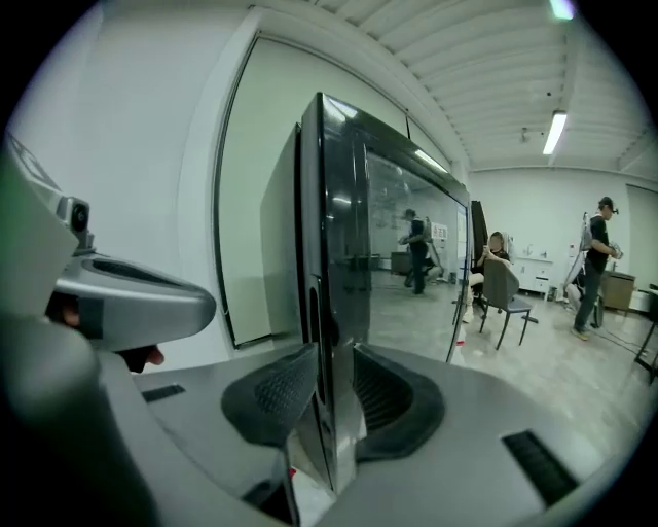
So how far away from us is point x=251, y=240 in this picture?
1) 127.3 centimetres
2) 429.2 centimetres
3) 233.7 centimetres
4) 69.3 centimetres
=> 4)
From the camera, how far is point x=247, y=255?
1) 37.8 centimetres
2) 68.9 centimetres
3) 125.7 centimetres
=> 2)
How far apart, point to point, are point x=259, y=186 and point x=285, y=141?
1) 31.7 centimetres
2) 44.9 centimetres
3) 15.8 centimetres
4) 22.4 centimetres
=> 1)
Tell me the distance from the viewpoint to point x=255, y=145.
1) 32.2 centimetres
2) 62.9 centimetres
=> 2)
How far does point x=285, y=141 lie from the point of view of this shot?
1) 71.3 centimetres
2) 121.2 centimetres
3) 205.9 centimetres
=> 1)
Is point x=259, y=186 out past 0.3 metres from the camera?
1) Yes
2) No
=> 1)
